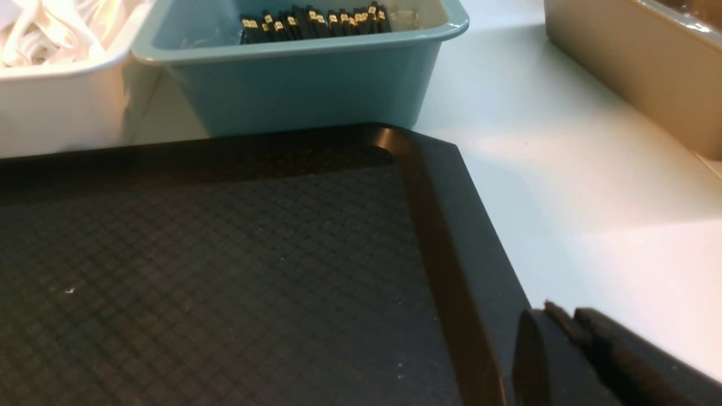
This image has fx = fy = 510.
Less than 400 millimetres between the lens and point (624,247)? Answer yes or no. -> Yes
How far does point (372,204) lie from the point of view of this shot (millimeters)? Just the number. -> 338
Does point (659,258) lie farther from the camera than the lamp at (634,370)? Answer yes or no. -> No lamp in view
Point to a blue-grey bin, then give the depth in millimeters. -> (310,85), 358 millimetres
